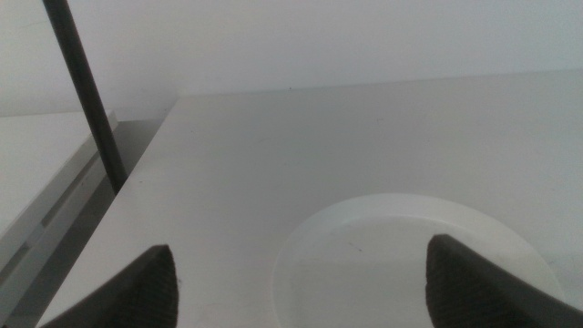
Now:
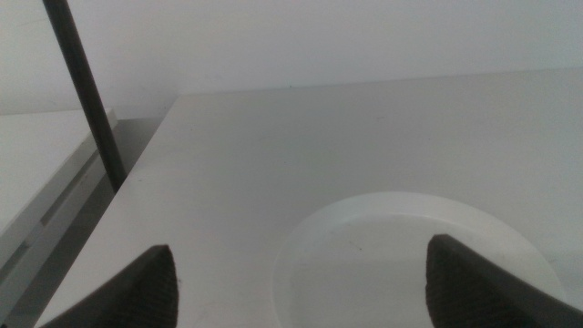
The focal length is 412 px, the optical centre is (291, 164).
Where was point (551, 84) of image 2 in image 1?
[550, 85]
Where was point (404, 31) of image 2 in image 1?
[403, 33]
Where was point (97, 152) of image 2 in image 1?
[97, 154]
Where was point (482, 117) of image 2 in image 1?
[481, 118]
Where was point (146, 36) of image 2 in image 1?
[146, 38]
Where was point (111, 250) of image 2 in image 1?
[112, 251]
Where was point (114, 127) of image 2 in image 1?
[114, 128]
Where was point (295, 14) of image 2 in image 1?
[295, 15]
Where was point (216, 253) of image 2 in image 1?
[216, 254]
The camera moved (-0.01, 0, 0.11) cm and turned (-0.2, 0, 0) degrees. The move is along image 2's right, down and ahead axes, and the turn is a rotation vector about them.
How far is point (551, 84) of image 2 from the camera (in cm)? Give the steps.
Match in image 1: (550, 85)
Lens distortion: small
Corrected for the turn = (550, 85) rotated by (0.2, 0, 0) degrees = (550, 84)
Disparity in x = 550 − 551 = -1 px, too small to triangulate
Estimated depth ≈ 56.0 cm
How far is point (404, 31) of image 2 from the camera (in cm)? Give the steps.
Match in image 1: (403, 33)
Lens distortion: small
Corrected for the turn = (403, 33) rotated by (0.2, 0, 0) degrees = (403, 31)
Disparity in x = 403 − 404 = -1 px, too small to triangulate
Estimated depth ≈ 57.3 cm
